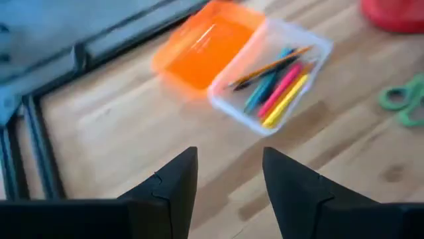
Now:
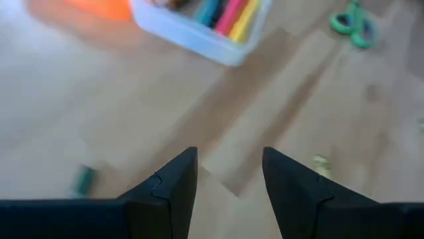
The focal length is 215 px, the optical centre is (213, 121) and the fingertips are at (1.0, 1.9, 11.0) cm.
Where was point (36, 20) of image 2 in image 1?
[163, 96]
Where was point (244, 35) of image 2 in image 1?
[275, 119]
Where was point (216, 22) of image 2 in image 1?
[261, 105]
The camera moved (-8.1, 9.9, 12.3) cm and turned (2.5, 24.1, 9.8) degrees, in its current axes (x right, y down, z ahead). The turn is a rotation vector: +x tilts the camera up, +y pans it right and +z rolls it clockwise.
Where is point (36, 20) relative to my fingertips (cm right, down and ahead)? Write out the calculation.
Same point in image 1: (163, 96)
Lens distortion: small
Without the rotation = (163, 96) rotated by (-2.5, -24.1, -9.8) degrees = (47, 121)
Disparity in y = 121 - 20 = 101 px
Pixels from centre = 121 - 121 = 0 px
Depth = (focal length × move down - pixels from centre × move ahead) / disparity = (215 × 9.9 - 0 × 12.3) / 101 = (2128.5 - 0) / 101 = 2128.5 / 101 = 21.1 cm
Right of the camera ≈ -17.6 cm
Down from the camera ≈ -10.0 cm
Offset = (right, down, depth) - fingertips = (-17.6, -10.0, 21.1) - (1.0, 1.9, 11.0) = (-18.6, -11.9, 10.1) cm
Between the fingers? no
